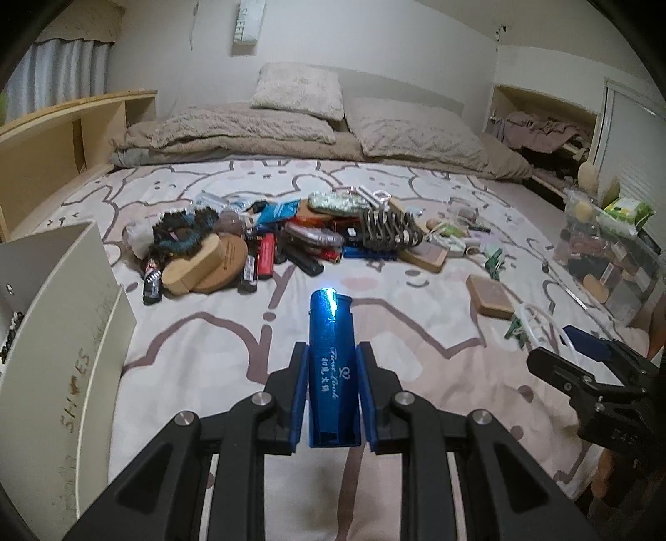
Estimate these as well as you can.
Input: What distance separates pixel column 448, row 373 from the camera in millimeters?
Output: Approx. 221 mm
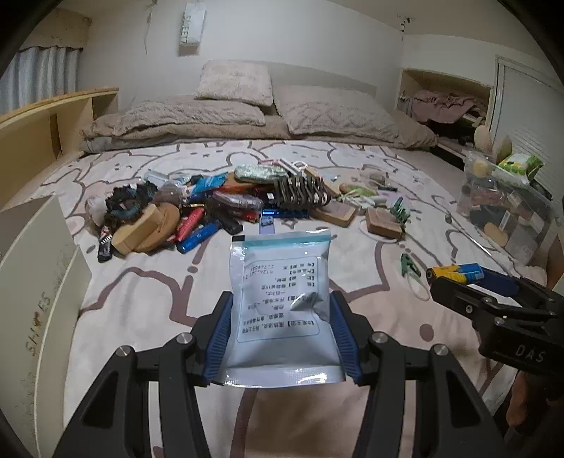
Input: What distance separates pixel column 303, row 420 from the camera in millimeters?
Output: Approx. 127 mm
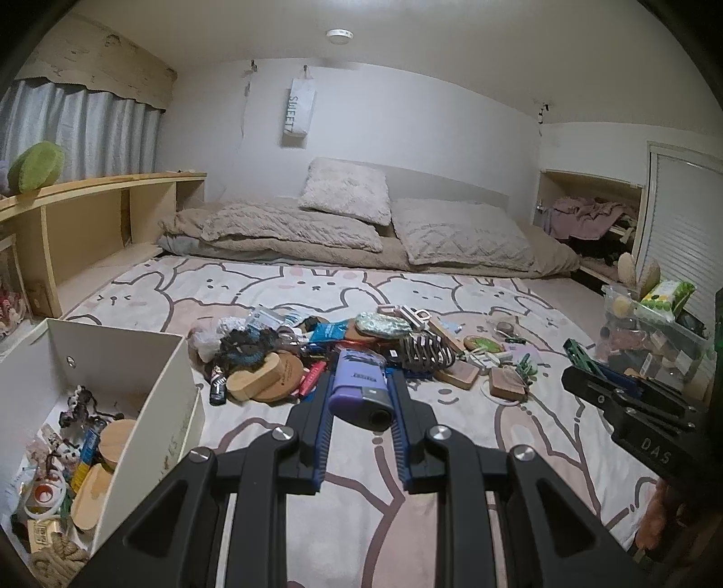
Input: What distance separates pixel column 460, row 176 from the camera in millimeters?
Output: Approx. 1327 mm
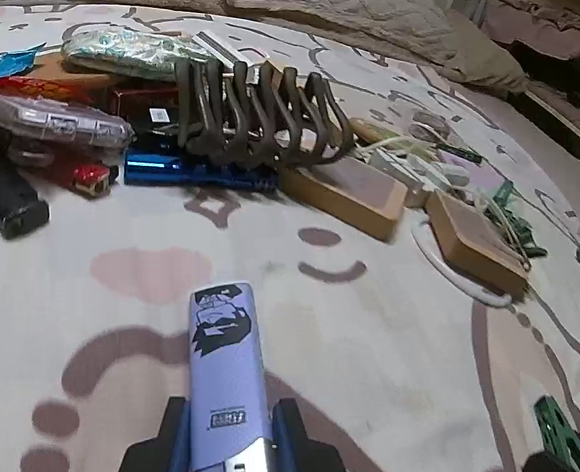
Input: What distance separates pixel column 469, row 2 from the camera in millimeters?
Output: Approx. 1281 mm
